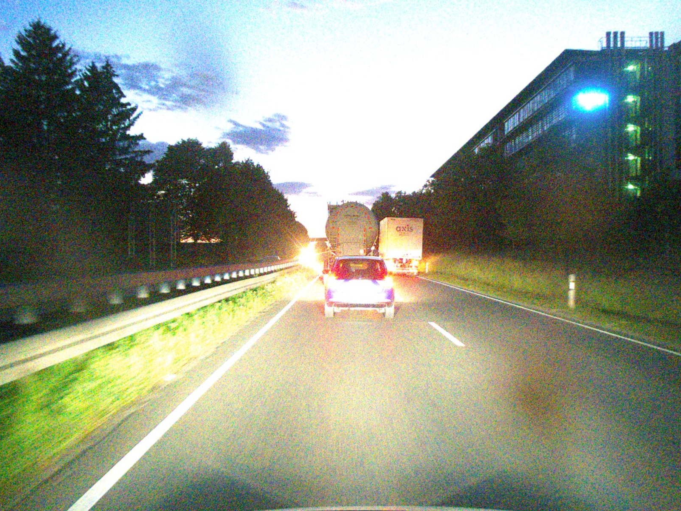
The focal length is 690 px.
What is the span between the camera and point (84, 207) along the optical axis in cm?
5514

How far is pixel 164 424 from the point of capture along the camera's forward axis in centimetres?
612

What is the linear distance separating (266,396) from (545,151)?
49.4m

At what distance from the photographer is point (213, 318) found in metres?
12.0

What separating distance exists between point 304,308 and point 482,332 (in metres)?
6.54

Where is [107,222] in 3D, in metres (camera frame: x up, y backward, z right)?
(2.97, -65.77, -22.09)

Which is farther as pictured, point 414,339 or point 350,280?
point 350,280

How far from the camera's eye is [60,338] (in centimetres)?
650

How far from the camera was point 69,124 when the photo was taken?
53.8 m

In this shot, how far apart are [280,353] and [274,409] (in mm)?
3786

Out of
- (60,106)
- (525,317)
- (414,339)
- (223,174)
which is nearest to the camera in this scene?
(414,339)

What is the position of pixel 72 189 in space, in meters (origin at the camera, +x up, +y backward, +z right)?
(4.86, -53.69, -20.70)

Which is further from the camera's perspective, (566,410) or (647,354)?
(647,354)

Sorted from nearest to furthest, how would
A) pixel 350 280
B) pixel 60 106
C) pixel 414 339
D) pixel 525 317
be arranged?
pixel 414 339 → pixel 350 280 → pixel 525 317 → pixel 60 106

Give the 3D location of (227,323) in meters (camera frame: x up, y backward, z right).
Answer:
(-1.22, -12.96, -2.12)

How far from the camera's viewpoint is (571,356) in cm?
1049

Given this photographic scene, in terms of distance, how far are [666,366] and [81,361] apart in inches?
307

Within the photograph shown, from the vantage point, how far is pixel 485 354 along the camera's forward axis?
10.5 meters

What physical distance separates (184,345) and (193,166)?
223ft

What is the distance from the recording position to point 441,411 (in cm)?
674

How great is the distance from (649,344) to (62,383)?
386 inches

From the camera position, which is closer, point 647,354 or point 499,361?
point 499,361

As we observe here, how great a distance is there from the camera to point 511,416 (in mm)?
6584
